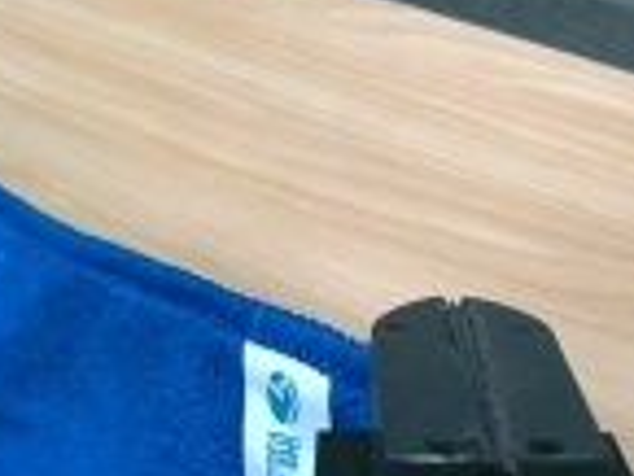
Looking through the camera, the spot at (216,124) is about 38.6 cm away.
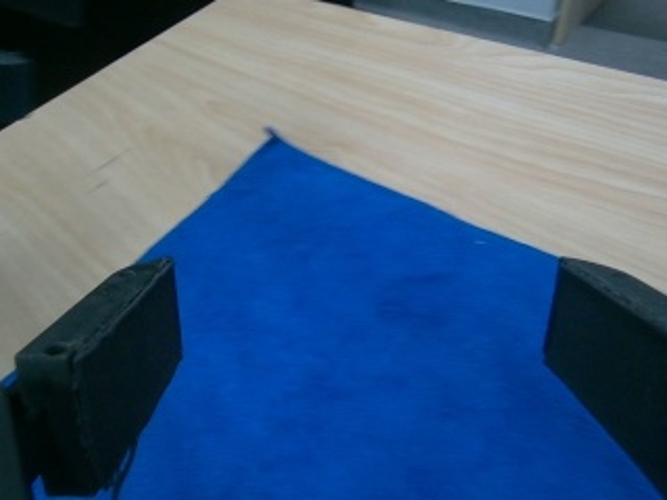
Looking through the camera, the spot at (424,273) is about 24.8 cm away.
